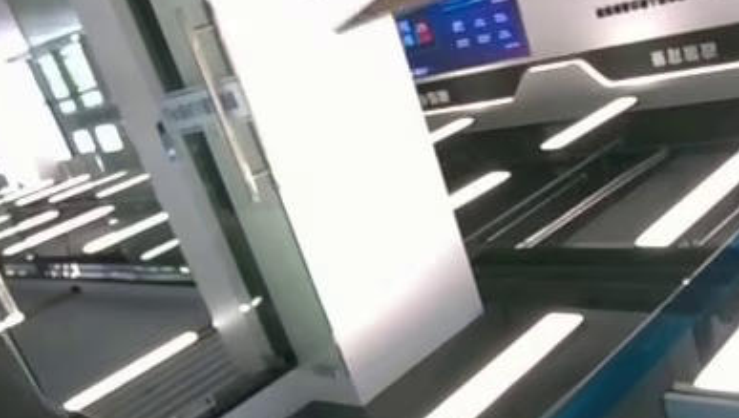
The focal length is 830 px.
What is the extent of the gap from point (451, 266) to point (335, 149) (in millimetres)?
955

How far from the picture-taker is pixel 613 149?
7929mm

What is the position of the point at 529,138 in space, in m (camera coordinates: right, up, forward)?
(1.648, 0.719, 8.380)

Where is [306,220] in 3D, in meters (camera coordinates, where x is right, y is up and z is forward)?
(-0.255, -0.057, 3.671)

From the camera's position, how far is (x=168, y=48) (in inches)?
155.03

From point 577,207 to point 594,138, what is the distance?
150.2cm

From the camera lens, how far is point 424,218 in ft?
13.763

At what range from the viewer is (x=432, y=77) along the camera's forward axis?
907.7 cm

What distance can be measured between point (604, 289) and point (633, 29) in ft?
15.690

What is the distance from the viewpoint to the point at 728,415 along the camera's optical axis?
2.497 metres

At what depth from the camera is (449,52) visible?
8983mm

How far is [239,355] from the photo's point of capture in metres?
4.421

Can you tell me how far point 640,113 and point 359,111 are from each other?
16.994 feet

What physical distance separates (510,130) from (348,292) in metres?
5.265

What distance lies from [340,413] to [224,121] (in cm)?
147.5

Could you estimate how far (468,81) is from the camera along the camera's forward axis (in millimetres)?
8957

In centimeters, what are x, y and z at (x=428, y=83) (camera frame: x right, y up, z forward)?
(66.9, 133.3, 903.7)

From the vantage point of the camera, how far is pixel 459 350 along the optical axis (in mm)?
4349
